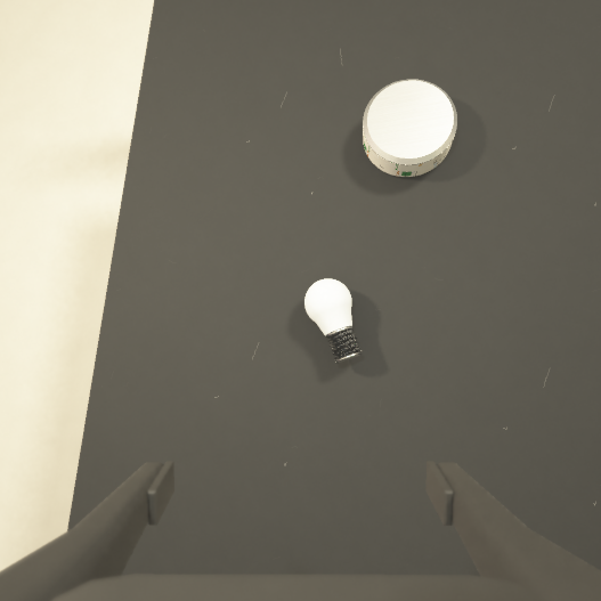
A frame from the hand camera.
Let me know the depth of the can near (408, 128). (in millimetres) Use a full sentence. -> Relative to the camera, the can near (408, 128) sits at a depth of 448 millimetres.
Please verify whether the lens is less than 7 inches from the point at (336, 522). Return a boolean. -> False
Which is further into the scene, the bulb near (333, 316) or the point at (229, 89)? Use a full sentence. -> Comparing the point at (229, 89) and the bulb near (333, 316), the more distant object is the point at (229, 89).
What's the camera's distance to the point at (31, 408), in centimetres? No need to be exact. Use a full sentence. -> The camera is separated from the point at (31, 408) by 132 centimetres.
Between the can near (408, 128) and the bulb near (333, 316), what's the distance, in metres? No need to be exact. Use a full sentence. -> The can near (408, 128) and the bulb near (333, 316) sit about 0.19 metres from each other.
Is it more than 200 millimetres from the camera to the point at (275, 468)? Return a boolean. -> True
